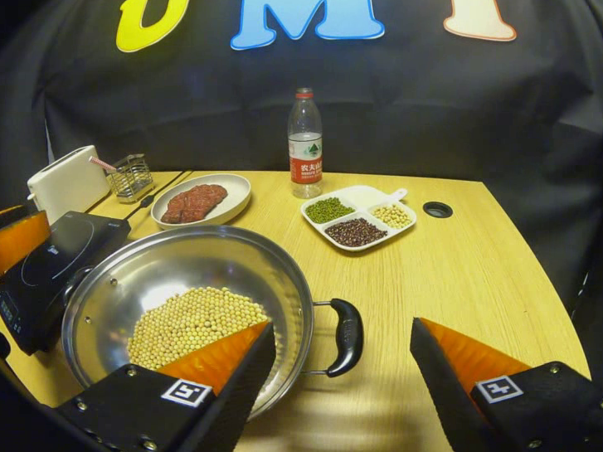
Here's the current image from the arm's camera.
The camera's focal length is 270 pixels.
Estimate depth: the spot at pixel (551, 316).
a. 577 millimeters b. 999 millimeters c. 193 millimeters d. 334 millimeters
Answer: c
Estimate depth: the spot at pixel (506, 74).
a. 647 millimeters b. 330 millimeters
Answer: b
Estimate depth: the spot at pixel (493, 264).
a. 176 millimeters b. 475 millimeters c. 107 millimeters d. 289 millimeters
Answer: d
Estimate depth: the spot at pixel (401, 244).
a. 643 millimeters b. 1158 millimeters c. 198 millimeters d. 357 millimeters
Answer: d
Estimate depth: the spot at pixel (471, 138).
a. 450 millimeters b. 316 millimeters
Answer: a
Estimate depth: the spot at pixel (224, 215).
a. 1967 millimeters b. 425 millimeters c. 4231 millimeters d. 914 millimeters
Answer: b
